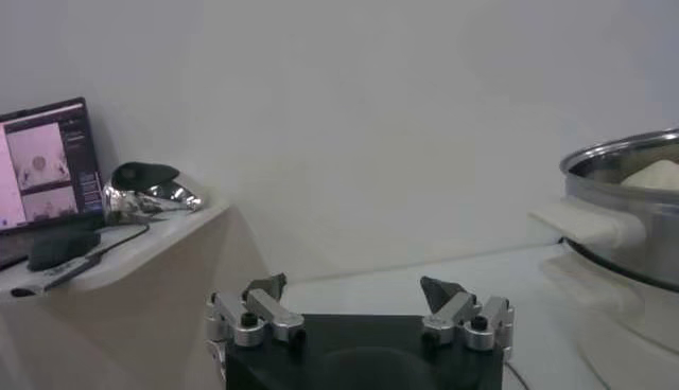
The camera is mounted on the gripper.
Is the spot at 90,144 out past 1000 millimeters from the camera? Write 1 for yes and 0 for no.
0
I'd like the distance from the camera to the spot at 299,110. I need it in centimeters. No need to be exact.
66
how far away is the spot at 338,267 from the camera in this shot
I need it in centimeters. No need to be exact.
72
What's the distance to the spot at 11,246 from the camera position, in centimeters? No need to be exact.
63
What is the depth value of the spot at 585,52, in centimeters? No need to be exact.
59
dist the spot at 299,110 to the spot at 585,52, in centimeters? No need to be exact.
51
